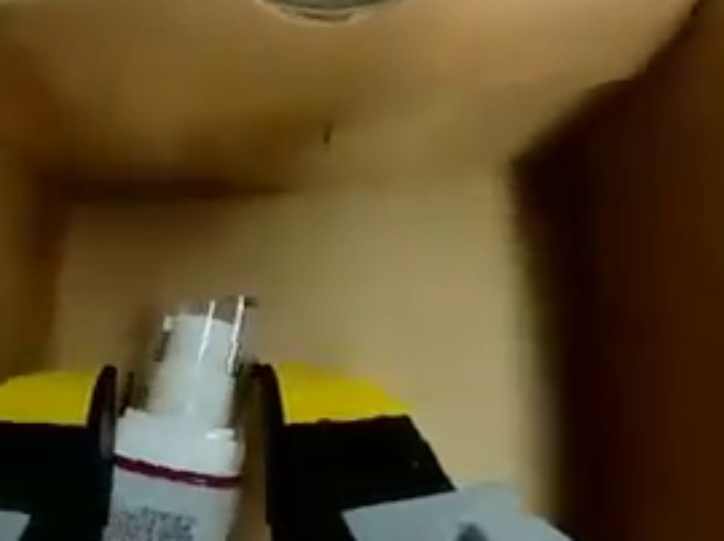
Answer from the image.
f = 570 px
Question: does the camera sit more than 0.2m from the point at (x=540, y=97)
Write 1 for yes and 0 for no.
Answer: 0

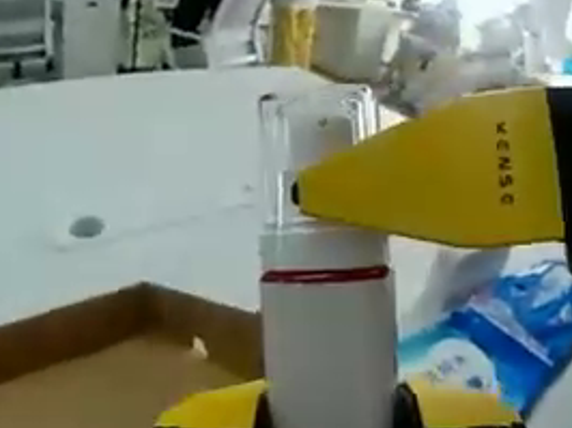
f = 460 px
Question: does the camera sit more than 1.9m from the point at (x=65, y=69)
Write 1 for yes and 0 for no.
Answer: 1

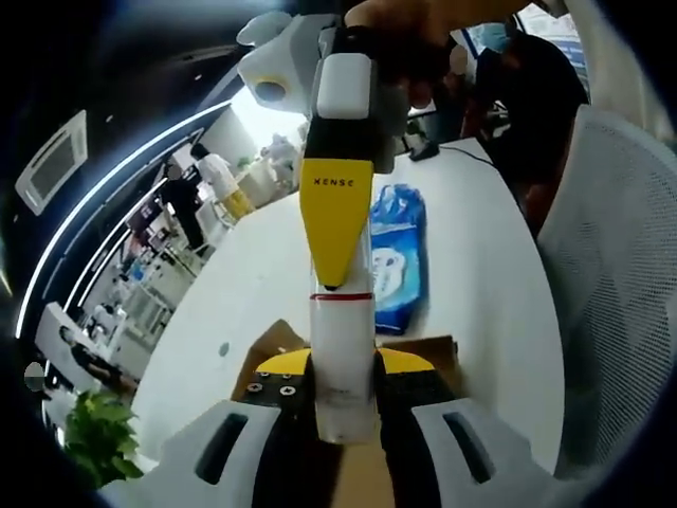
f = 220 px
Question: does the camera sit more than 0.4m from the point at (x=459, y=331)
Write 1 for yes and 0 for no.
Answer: 0

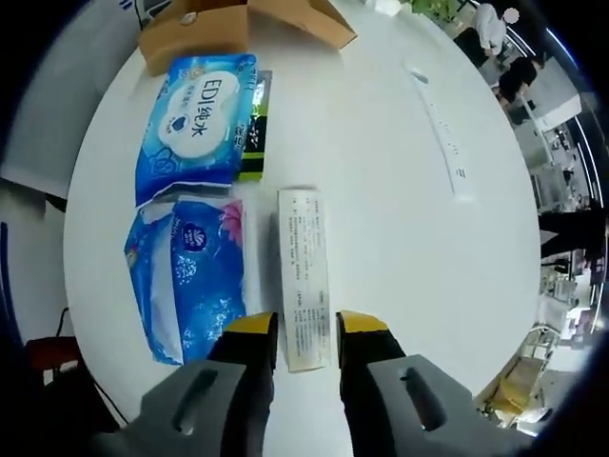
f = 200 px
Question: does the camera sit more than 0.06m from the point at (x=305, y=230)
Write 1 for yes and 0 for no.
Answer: 1

